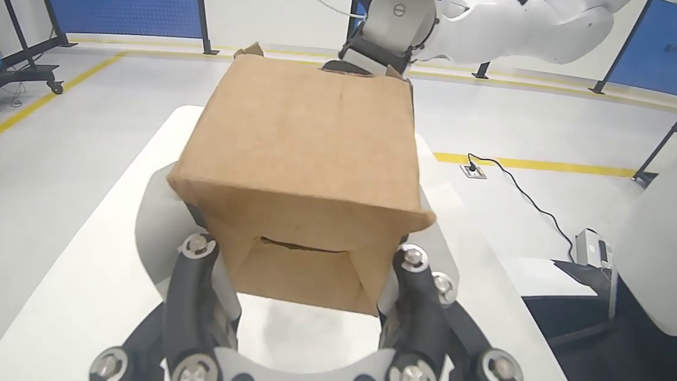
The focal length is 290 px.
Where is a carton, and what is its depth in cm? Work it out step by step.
Position in the image: (306, 145)
Opposite edges: (178, 161), (421, 203)
Size in the image = √((421 − 178)² + (203 − 161)²) = 247 px
Real size ≈ 7.6 cm
Distance from the camera = focal length × real size / size in the image = 290 × 7.6 / 247 = 8.9 cm
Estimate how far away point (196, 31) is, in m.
2.876
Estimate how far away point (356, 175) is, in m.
0.089
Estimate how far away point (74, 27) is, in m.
2.829
